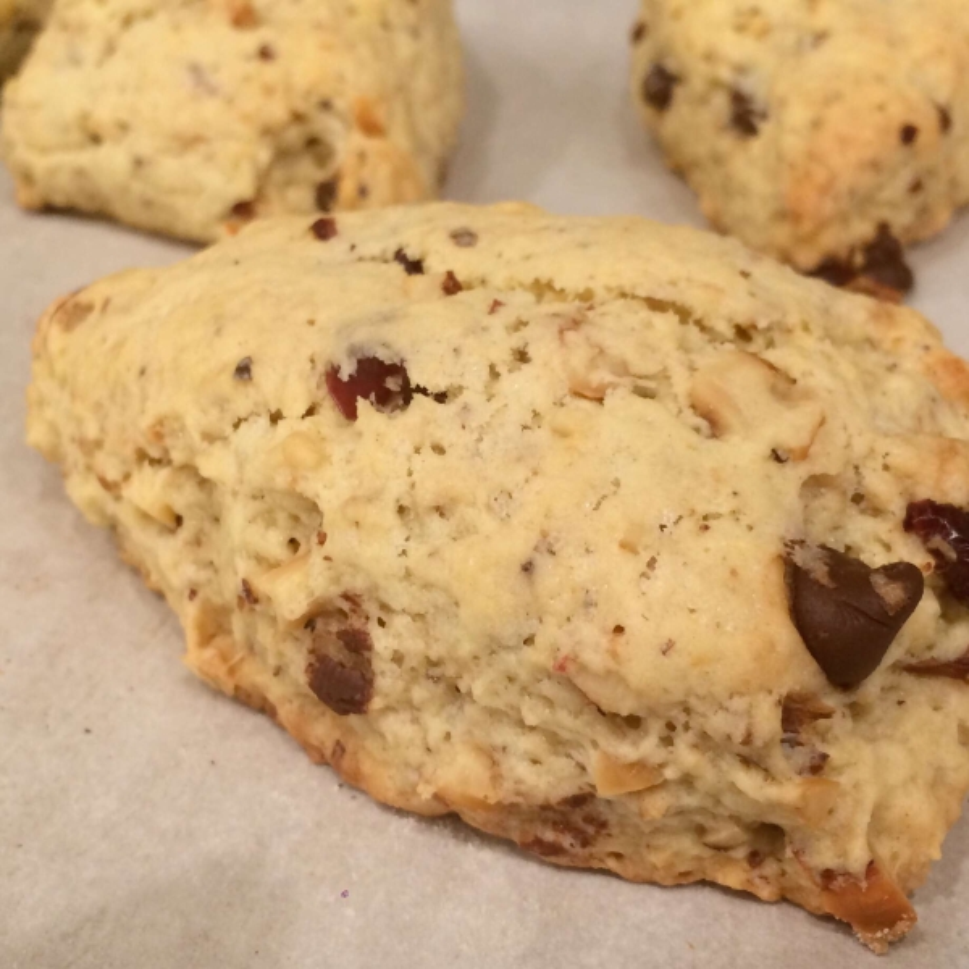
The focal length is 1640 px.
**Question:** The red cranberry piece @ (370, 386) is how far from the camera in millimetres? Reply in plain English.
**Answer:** I'd estimate 137 millimetres.

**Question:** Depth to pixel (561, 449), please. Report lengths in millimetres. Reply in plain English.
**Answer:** 132 millimetres from the camera.

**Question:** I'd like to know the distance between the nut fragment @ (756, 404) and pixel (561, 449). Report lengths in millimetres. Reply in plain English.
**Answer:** I'd say 17 millimetres.

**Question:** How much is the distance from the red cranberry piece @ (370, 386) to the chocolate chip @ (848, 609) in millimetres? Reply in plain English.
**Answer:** ~43 millimetres

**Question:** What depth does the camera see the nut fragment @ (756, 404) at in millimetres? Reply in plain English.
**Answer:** I'd estimate 135 millimetres.

